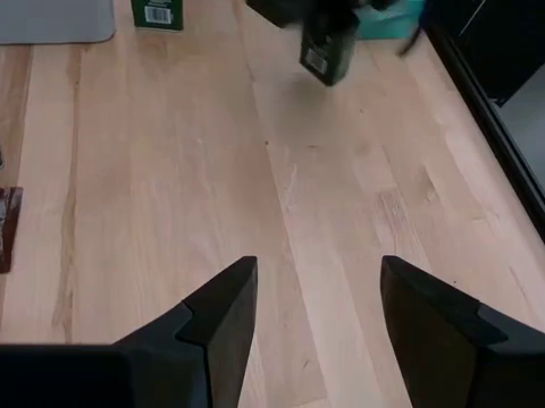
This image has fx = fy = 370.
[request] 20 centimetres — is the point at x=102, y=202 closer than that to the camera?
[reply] no
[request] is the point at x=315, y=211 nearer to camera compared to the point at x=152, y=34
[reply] yes
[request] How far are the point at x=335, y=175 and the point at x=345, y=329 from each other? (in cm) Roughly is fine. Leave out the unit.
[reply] 16
